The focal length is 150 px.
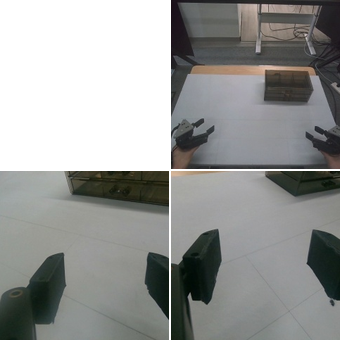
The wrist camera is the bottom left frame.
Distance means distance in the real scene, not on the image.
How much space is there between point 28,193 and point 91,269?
0.308 metres

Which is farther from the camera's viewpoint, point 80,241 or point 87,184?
point 87,184

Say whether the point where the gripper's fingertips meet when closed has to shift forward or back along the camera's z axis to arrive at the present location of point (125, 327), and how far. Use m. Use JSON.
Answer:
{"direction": "forward", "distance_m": 0.021}

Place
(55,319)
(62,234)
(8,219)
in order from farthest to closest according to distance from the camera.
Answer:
(8,219) > (62,234) > (55,319)

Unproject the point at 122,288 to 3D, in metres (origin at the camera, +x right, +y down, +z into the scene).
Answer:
(0.040, 0.035, 0.158)

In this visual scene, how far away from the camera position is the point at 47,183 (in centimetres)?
41.6

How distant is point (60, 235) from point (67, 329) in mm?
145

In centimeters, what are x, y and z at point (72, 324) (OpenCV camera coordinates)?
(-1.1, 6.5, 14.5)

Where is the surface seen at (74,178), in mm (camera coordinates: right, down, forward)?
(-20, -152, 302)

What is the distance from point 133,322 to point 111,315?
0.020 m

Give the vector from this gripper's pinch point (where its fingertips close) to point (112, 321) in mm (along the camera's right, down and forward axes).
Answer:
(11, 54, 27)

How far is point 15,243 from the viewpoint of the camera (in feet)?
0.838

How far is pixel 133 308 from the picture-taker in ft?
0.467

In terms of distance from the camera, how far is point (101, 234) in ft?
0.740

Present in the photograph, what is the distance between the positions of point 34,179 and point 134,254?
1.346 ft

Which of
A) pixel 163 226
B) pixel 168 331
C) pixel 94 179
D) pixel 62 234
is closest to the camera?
pixel 168 331

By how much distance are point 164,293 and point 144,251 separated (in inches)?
4.50

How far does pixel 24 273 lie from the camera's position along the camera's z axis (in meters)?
0.204

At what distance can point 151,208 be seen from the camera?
0.796 feet

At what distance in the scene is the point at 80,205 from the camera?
0.971ft

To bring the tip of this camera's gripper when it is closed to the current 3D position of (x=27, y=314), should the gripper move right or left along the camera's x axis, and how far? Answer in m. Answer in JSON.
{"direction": "left", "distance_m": 0.035}

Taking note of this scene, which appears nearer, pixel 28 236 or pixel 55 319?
pixel 55 319

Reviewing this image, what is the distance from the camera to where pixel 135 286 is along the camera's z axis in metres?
0.156

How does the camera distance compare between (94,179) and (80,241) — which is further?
(94,179)

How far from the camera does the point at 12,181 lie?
0.488 metres

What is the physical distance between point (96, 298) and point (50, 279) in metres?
0.095

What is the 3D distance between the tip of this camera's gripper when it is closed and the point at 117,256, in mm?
82
